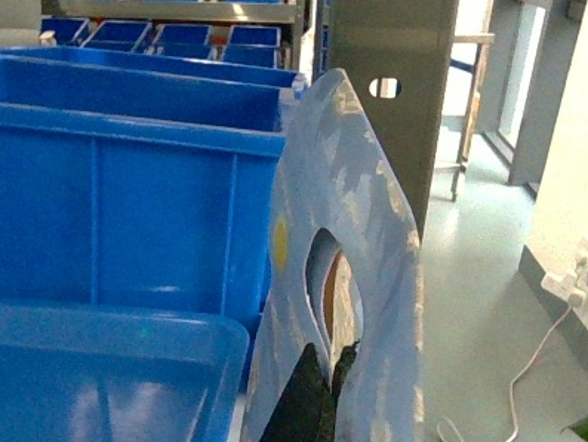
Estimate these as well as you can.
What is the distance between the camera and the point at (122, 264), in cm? around 43.9 cm
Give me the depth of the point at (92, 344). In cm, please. around 43.5 cm
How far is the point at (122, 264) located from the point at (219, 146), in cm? around 11.8 cm
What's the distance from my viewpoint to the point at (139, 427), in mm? around 365 mm
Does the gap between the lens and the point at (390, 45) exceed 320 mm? nope
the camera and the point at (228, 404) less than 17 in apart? yep
